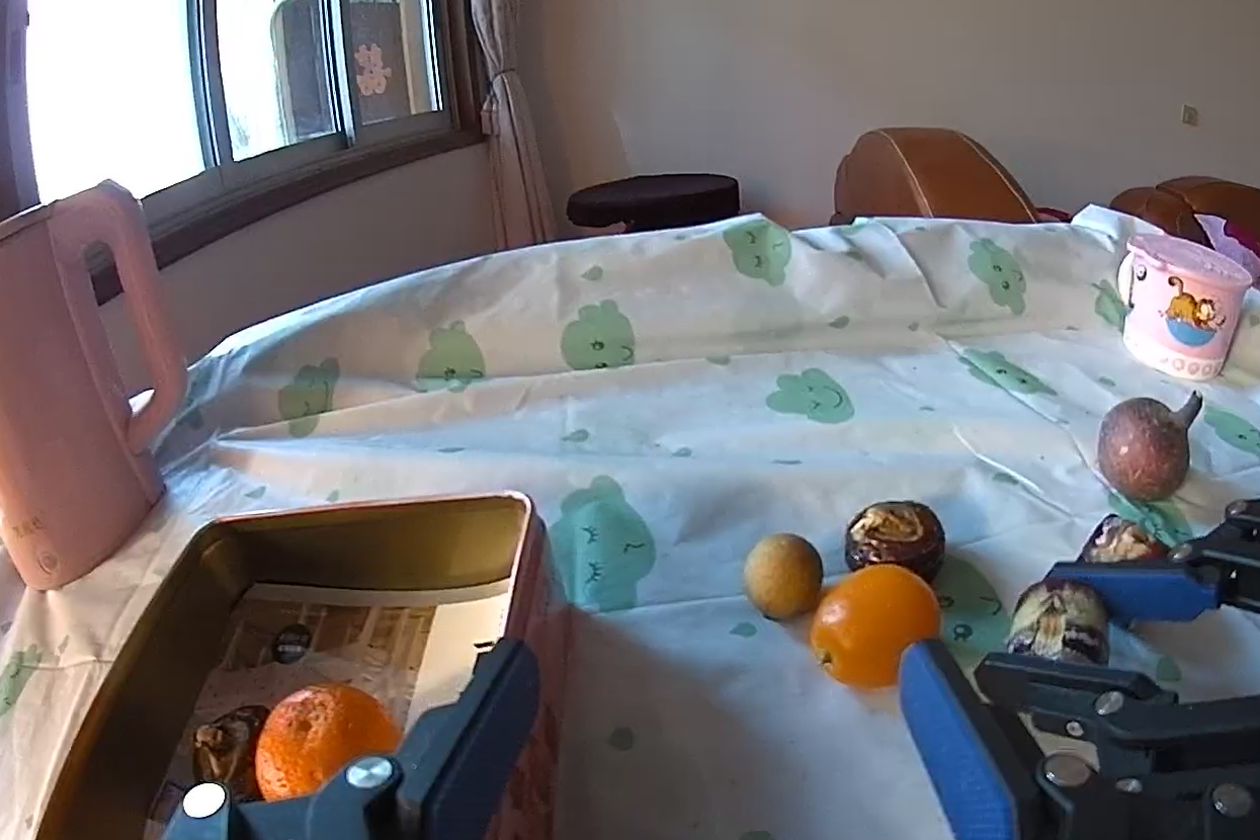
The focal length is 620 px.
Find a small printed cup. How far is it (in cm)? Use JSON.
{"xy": [1181, 289], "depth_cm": 31.2}
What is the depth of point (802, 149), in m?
2.139
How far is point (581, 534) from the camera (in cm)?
23.9
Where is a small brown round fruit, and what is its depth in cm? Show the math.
Position in the image: (782, 573)
Endpoints: (782, 533), (782, 619)
Apparent size = 619 - 533 = 86 px
Real size ≈ 2.8 cm
Distance = focal length × real size / apparent size = 620 × 2.8 / 86 = 20.2 cm
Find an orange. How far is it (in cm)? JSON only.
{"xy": [877, 609], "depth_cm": 16.7}
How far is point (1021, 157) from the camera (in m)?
2.016
